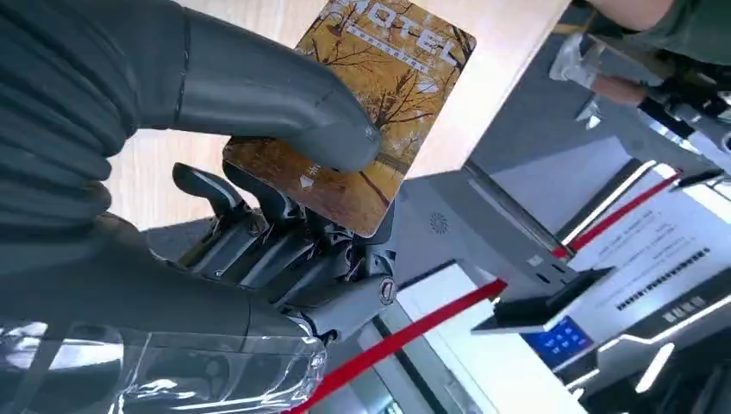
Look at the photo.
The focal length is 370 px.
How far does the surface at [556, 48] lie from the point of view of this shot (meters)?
1.932m.
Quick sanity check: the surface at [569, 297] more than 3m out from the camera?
No.
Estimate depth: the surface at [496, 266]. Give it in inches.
53.6in.
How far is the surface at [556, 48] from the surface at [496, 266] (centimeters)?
130.3cm.
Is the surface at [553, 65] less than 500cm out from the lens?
Yes.
